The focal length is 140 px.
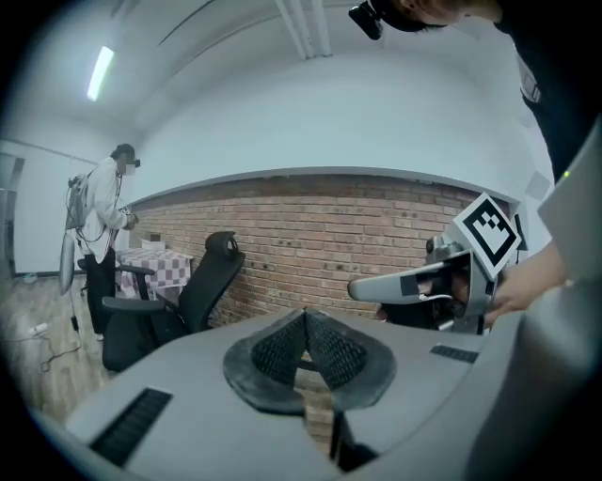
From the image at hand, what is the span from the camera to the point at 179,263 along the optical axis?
1008 millimetres

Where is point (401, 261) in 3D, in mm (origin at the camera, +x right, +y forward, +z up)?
(603, 764, -143)

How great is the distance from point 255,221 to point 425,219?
1156 mm

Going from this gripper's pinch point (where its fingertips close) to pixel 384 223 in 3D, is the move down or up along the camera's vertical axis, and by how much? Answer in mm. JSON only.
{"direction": "up", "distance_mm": 147}

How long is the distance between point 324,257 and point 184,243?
139.1 centimetres

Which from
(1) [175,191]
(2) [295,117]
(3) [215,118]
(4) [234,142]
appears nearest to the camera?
(2) [295,117]

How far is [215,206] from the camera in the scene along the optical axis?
1.120 metres

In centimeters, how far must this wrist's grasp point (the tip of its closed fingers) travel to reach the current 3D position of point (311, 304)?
87.1

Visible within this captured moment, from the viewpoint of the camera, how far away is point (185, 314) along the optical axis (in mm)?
658

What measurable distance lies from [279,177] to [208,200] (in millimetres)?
728

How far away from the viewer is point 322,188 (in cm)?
89.9

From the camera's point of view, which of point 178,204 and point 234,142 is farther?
point 178,204

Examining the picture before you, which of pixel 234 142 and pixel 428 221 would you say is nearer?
pixel 428 221

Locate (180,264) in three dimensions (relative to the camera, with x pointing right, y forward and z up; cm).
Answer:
(-107.2, 101.4, -23.0)

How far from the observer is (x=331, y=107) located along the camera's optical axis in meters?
0.753

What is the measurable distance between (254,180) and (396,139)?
1.013 m

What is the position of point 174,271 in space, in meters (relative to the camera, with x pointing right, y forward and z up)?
(-1.091, 0.959, -0.288)

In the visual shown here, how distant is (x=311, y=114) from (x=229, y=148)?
67.7cm

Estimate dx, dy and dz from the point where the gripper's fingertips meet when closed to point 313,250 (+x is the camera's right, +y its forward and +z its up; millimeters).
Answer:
(64, 790, -23)

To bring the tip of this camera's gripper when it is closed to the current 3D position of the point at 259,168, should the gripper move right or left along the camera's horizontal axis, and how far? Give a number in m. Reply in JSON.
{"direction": "left", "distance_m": 0.294}

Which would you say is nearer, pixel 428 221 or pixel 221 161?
pixel 428 221

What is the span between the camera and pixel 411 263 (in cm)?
74.6

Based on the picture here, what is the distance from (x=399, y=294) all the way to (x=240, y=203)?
1.150 meters

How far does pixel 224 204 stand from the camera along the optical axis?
109.5 centimetres

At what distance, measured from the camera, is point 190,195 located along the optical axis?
122.7 cm

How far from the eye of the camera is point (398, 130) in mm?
650

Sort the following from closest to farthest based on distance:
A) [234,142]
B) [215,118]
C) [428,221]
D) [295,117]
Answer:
[428,221] < [295,117] < [234,142] < [215,118]
